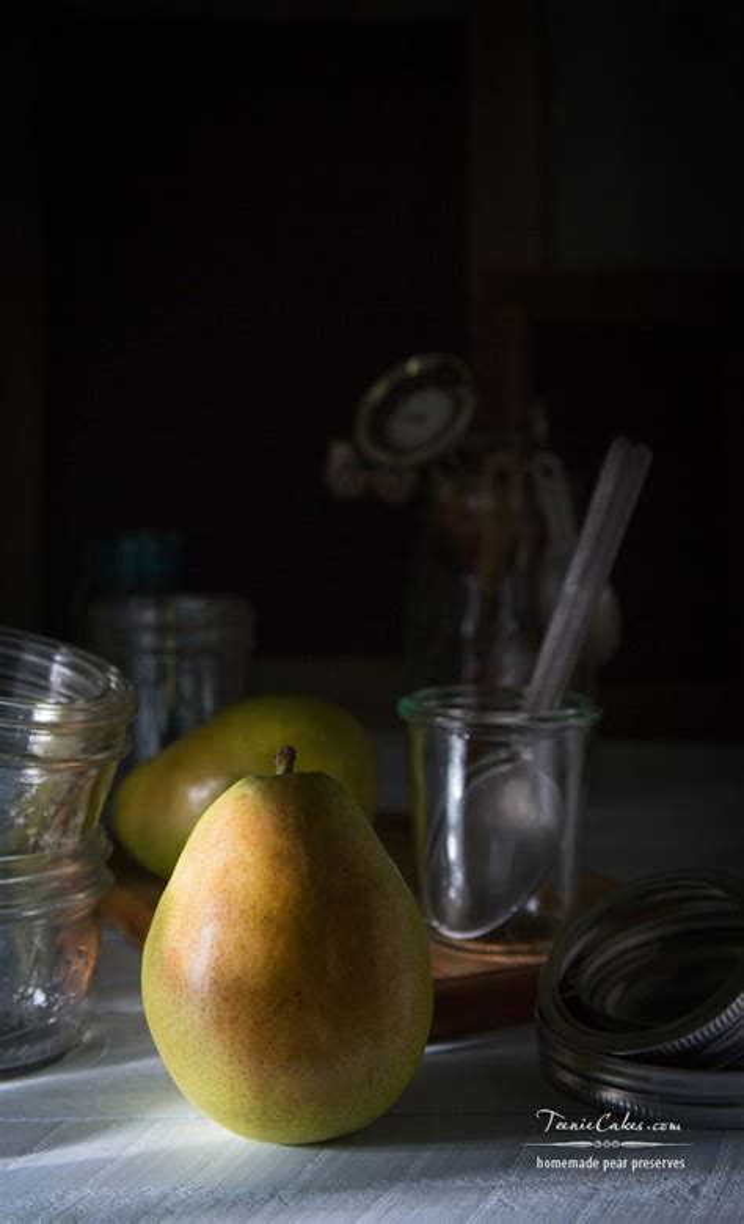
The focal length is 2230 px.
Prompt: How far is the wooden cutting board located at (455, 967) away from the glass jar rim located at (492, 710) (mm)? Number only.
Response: 111

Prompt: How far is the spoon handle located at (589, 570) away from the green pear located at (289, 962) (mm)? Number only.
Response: 206

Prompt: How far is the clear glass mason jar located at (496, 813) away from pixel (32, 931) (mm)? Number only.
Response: 170

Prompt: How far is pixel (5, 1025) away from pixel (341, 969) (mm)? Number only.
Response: 124

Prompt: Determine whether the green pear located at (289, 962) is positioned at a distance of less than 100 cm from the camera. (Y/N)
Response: Y.

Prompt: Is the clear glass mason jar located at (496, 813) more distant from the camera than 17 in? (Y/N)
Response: Y.

